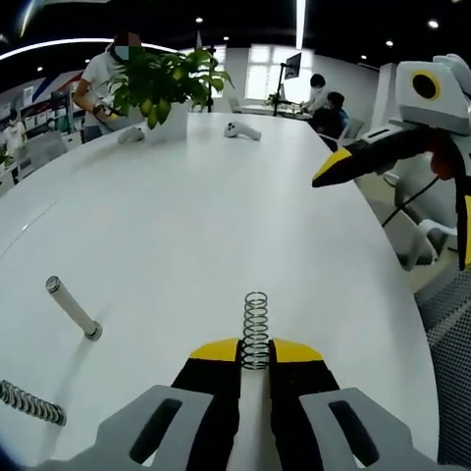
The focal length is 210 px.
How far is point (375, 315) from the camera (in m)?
0.150
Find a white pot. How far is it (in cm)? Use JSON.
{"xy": [175, 122], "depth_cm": 52.4}
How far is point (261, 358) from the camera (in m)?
0.112
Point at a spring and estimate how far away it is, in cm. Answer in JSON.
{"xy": [256, 319], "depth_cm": 14.3}
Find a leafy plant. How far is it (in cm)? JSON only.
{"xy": [161, 84], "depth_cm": 39.4}
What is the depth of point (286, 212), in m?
0.262
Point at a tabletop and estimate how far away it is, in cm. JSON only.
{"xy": [244, 195], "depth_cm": 28.7}
